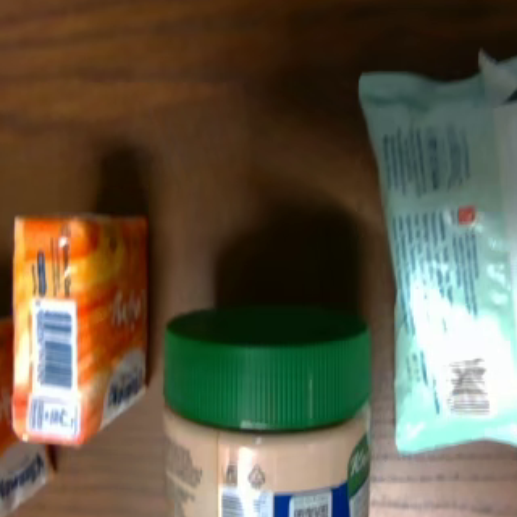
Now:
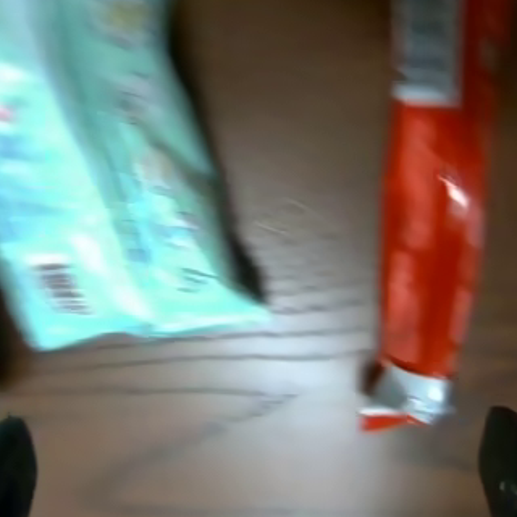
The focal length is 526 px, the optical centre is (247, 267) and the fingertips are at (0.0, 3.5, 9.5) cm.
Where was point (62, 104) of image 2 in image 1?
out of view
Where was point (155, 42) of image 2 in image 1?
out of view
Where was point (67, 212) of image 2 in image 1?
[503, 309]
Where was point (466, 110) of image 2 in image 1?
out of view
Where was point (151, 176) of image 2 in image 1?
out of view
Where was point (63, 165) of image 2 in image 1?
[512, 264]
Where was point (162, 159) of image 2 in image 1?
out of view
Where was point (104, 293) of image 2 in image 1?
[510, 393]
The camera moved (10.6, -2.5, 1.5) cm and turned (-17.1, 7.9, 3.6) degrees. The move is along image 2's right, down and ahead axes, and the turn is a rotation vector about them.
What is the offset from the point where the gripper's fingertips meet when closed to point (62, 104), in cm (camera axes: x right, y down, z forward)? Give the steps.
Same point in image 1: out of view, so can't triangulate
Depth by eye ≈ 13.3 cm
Right of the camera = (x − centre x) × depth / focal length = (62 − 247) × 13.3 / 526 = -4.7 cm
Down from the camera = (y − centre y) × depth / focal length = (104 − 267) × 13.3 / 526 = -4.1 cm
From the fingertips = (right, down, depth) − fingertips = (-4.7, -4.1, 13.3) − (0.0, 3.5, 9.5) = (-4.7, -7.6, 3.8) cm
Between the fingers? no
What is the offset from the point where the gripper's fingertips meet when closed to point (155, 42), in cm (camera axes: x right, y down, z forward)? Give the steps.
Same point in image 1: out of view, so can't triangulate
Depth by eye ≈ 12.6 cm
Right of the camera = (x − centre x) × depth / focal length = (155 − 247) × 12.6 / 526 = -2.2 cm
Down from the camera = (y − centre y) × depth / focal length = (42 − 267) × 12.6 / 526 = -5.4 cm
From the fingertips = (right, down, depth) − fingertips = (-2.2, -5.4, 12.6) − (0.0, 3.5, 9.5) = (-2.2, -8.9, 3.1) cm
Between the fingers? no
